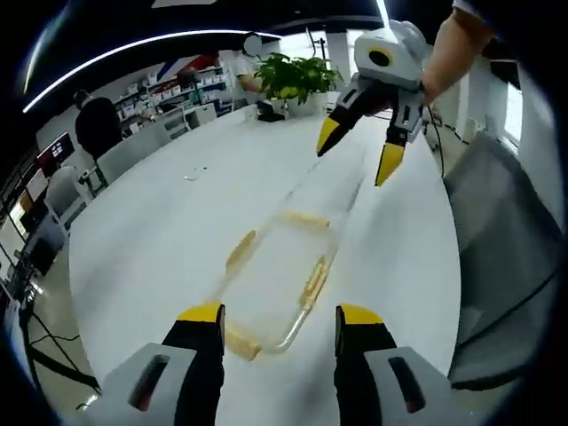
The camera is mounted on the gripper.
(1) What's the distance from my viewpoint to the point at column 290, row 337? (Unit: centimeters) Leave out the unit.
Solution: 16.3
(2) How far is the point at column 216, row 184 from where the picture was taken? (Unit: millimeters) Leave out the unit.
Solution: 397
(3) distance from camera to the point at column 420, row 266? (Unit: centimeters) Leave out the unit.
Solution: 19.1
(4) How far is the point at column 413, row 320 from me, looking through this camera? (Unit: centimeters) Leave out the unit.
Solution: 14.6
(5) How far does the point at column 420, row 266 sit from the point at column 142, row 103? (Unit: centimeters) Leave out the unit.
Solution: 527.0
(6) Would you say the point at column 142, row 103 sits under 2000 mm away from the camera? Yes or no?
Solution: no
